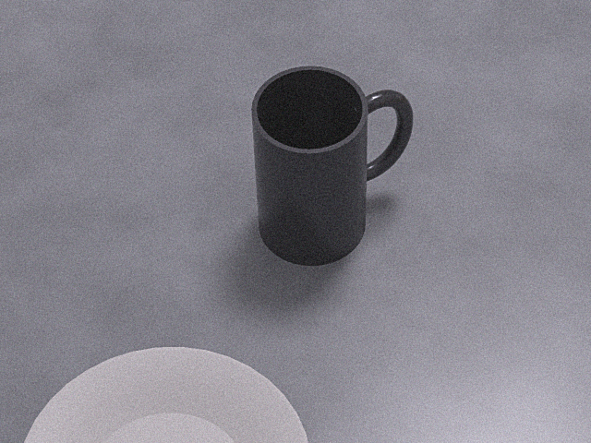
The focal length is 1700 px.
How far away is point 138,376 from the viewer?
0.95 metres

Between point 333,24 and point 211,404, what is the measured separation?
31.1 centimetres

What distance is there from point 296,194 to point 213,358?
0.10 meters

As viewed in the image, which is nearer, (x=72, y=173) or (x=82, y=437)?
(x=82, y=437)

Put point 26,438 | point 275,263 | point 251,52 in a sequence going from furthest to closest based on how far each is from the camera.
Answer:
point 251,52 → point 275,263 → point 26,438

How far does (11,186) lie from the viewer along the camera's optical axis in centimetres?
105.9

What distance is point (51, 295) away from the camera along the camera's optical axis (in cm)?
100.7

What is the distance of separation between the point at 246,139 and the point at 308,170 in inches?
5.55

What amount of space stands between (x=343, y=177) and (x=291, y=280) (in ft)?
0.28

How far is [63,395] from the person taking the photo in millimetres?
943

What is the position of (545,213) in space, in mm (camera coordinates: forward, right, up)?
(1038, 153, 5)

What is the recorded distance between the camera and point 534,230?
103.0cm

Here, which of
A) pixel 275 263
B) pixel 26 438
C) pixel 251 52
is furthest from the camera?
pixel 251 52

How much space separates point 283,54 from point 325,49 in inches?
1.12

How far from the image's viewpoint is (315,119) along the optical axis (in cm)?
100.6

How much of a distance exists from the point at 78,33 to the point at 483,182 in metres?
0.29

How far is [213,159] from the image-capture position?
1070 millimetres

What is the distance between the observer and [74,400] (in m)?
0.94

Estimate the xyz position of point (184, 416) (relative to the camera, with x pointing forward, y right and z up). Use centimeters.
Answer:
(95.0, -6.2, -10.9)

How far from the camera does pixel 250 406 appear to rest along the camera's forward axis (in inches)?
37.11

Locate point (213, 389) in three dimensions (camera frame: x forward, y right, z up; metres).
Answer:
(0.951, -0.046, -0.095)

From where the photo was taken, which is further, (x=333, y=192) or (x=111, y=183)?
(x=111, y=183)
